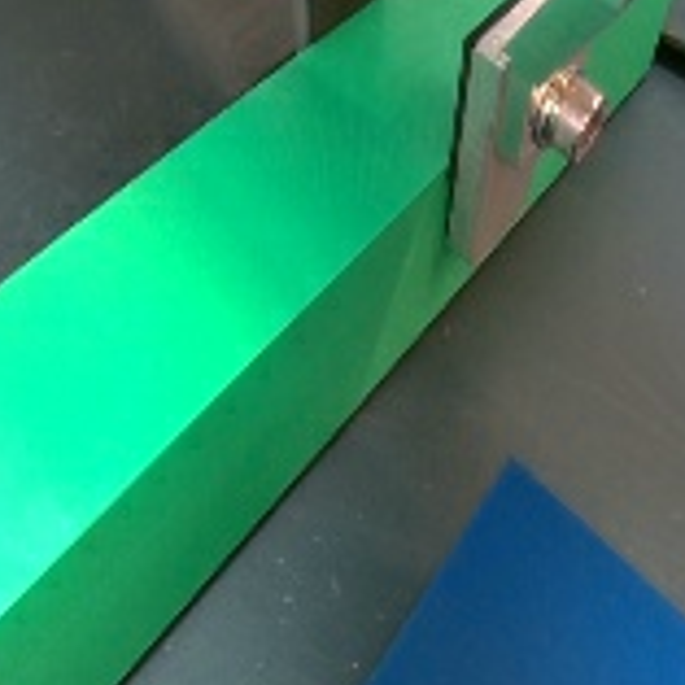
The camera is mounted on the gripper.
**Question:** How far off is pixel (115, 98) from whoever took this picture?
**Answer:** 165 millimetres.

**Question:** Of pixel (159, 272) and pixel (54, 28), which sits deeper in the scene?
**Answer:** Pixel (54, 28).

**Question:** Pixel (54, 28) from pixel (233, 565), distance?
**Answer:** 101 millimetres.

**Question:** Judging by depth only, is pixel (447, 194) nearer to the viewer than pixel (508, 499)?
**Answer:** No.

